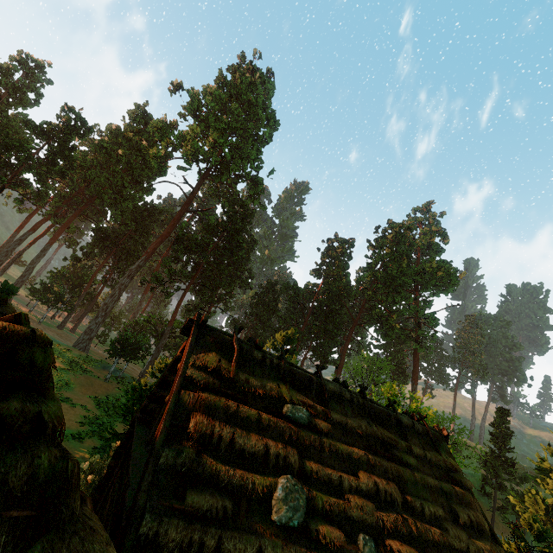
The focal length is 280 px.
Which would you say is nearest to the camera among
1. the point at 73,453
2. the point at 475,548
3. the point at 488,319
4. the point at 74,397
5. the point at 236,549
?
the point at 236,549

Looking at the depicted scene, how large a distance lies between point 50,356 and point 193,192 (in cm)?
4257

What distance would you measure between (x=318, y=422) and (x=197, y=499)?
4.40m

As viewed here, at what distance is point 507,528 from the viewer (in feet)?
131

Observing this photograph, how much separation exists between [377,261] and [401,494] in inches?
1710

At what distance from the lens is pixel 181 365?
24.9ft

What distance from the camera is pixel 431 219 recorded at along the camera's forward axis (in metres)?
62.9

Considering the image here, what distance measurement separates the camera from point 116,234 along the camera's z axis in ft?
152

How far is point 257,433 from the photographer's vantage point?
285 inches

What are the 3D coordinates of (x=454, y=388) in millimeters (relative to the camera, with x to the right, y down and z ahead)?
(44993, 28353, 70062)

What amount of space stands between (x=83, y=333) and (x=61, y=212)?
21655mm

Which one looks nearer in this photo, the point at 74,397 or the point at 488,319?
the point at 74,397

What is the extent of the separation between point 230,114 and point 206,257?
21.5 m

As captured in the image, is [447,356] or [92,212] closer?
[92,212]

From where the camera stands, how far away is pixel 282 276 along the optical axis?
237 feet

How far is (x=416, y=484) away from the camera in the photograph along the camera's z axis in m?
9.20

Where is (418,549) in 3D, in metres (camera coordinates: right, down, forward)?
(3.84, 7.39, 7.48)

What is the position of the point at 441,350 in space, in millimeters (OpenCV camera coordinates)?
(43607, 19571, 73250)

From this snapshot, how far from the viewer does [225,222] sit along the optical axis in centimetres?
4238

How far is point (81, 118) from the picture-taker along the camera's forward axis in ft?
118

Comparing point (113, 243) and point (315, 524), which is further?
point (113, 243)

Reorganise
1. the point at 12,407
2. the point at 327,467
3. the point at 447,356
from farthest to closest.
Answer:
the point at 447,356 > the point at 327,467 > the point at 12,407

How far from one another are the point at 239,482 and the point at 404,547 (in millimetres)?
4801
